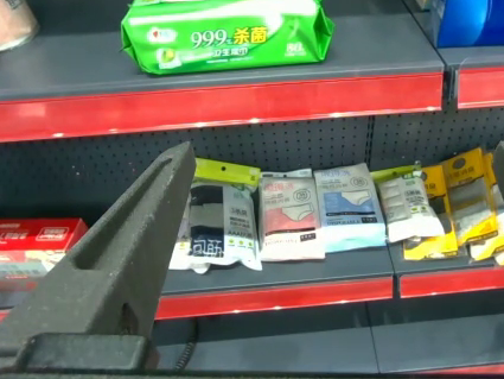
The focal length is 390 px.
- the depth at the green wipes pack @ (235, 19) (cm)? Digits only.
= 36.6
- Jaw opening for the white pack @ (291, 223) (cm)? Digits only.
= 11.0
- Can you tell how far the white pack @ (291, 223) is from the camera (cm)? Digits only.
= 73.8
